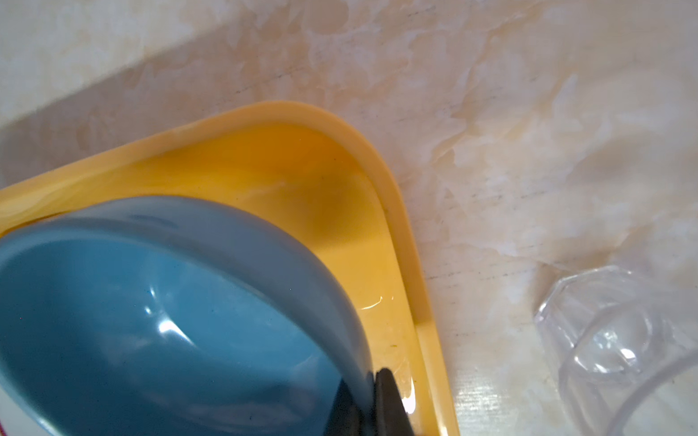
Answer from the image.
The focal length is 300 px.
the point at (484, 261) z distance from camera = 0.167 m
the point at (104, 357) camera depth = 0.121 m
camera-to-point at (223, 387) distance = 0.137 m
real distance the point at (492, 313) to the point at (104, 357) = 0.183 m
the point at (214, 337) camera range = 0.136 m
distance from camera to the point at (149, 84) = 0.214 m
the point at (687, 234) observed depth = 0.138 m
